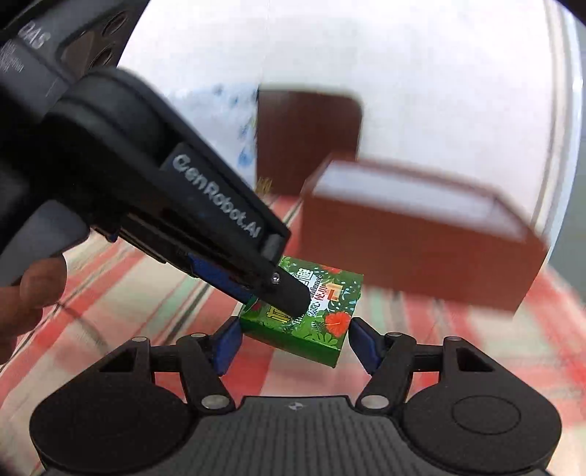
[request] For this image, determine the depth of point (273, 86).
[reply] 47.0 cm
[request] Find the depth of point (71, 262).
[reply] 29.3 cm
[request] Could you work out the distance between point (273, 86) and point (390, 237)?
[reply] 41.5 cm
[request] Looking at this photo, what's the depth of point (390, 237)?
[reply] 25.0 cm
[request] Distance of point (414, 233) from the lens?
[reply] 24.0 cm
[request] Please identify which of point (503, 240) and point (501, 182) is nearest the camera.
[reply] point (503, 240)
